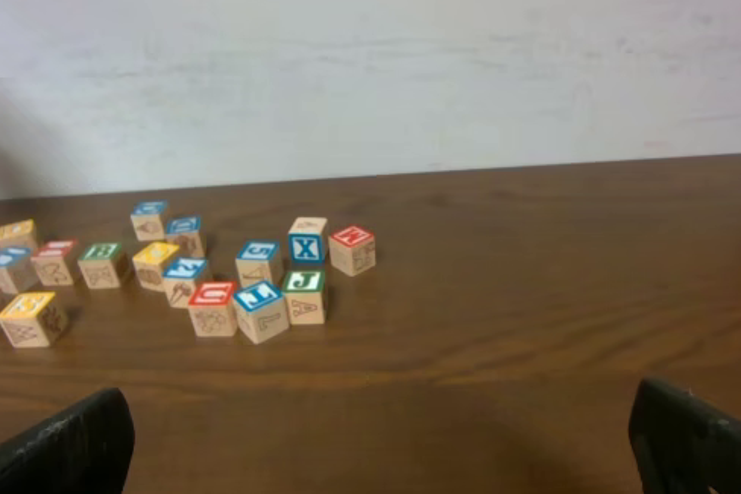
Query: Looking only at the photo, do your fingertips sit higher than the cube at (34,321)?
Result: no
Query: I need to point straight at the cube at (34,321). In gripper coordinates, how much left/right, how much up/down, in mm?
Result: left 250 / down 124
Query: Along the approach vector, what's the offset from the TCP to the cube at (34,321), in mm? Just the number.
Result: 232
